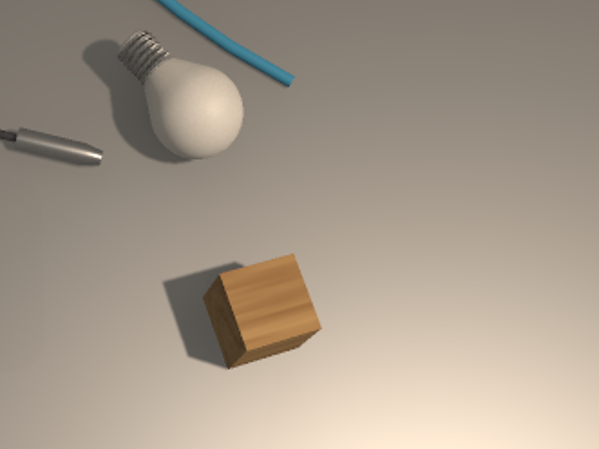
From where the picture was taken, the bulb near (183,98) is about 38.7 centimeters away.
The distance from the camera to the block near (261,310) is 37.1 centimeters.
Measured point to point, the block near (261,310) and the bulb near (183,98) are 8.6 centimeters apart.
Going straight from the point at (333,399) to the plug near (49,145) covers 14.9 centimeters.
Ranking the plug near (49,145) and the point at (536,53) by depth, the farther comes out as the point at (536,53).
Measured from the camera, the point at (333,399) is 39.9 centimeters away.
The photo places the point at (257,357) at a depth of 38.8 centimeters.
Seen from the camera, the point at (368,319) lies at a depth of 41.6 centimeters.
